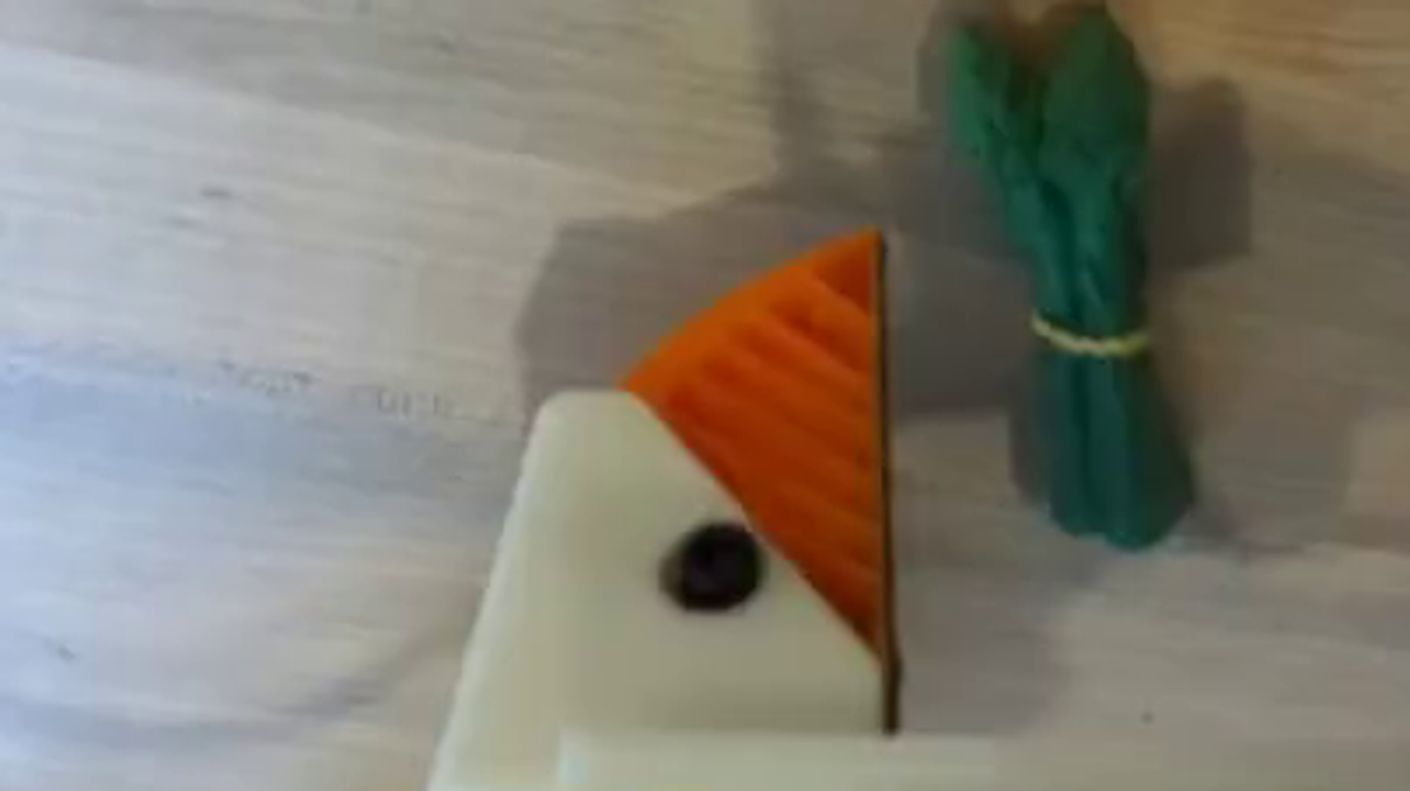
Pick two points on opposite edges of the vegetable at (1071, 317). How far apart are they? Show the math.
True span ~ 9.6 cm
Edges: (1039, 23), (1096, 538)
Span in the image = sqrt((1096 - 1039)**2 + (538 - 23)**2) = 518 px
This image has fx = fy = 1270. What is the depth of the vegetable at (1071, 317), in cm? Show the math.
Depth = focal length * true span / span in the image = 1270 * 9.6 / 518 = 23.5 cm
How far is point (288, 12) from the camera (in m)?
0.206
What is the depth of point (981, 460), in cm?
25.0
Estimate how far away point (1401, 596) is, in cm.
27.9
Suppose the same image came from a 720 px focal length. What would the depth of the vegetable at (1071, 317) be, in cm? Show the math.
Depth = focal length * true span / span in the image = 720 * 9.6 / 518 = 13.3 cm
